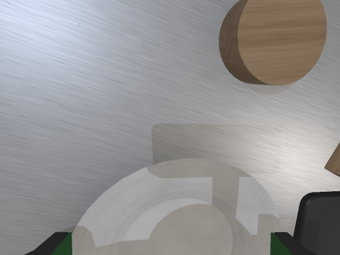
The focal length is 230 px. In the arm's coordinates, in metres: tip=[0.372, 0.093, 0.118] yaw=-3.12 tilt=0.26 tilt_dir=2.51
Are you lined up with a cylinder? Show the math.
Cylinder: pixel (272, 40)
Spot straight below the gripper: (160, 214)
Error right in the picture ≈ 0.061 m
Error up in the picture ≈ 0.114 m
Picture right, in the arm's axes = (cos(yaw), sin(yaw)) = (cos(-3.12), sin(-3.12)) = (-1.000, -0.022)
Picture up, in the arm's axes = (-sin(yaw), cos(yaw)) = (0.022, -1.000)
Move = error right × picture right + error up × picture up = 0.061 × (-1.000, -0.022) + 0.114 × (0.022, -1.000) = (-0.058, -0.115) m
New position = tip + move = (0.372, 0.093) + (-0.058, -0.115) = (0.314, -0.022) m
Length of the move = √((-0.058)² + (-0.115)²) = 0.129 m
Lined up (within 0.02 m)? 0.129 ≥ 0.02, so no
